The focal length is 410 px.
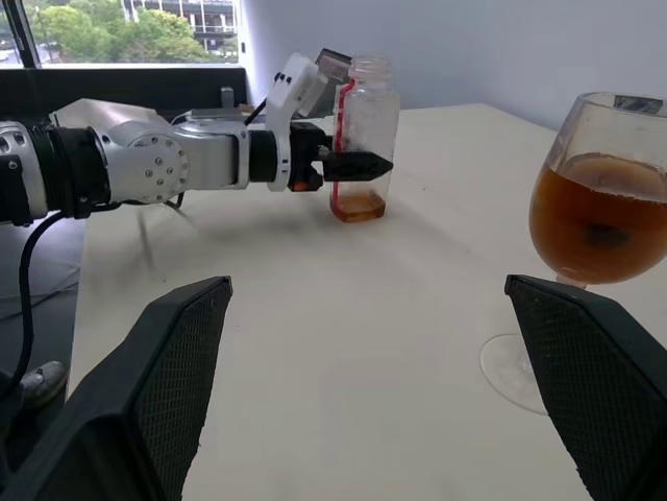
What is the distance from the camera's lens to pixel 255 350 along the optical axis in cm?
29.8

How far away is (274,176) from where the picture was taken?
0.373 meters

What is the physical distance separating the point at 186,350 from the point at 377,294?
0.955 ft

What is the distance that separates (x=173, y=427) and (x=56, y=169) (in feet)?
0.938

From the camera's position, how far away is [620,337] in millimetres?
68

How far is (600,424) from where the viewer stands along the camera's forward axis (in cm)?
6.9

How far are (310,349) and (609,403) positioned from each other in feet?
0.804

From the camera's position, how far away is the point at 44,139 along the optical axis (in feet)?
0.928

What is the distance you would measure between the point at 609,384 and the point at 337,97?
0.366 meters

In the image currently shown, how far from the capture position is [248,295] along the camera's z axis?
1.153ft

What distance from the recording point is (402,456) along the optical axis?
0.773ft

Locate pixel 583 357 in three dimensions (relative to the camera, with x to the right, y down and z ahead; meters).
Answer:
(0.046, 0.019, 0.074)

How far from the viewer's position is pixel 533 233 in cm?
23.0

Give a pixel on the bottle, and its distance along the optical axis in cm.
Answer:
(364, 137), 39.1 cm

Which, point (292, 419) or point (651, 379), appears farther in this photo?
point (292, 419)

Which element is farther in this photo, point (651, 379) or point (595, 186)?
point (595, 186)

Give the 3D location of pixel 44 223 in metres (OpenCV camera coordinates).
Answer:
(-0.216, -0.020, 0.309)
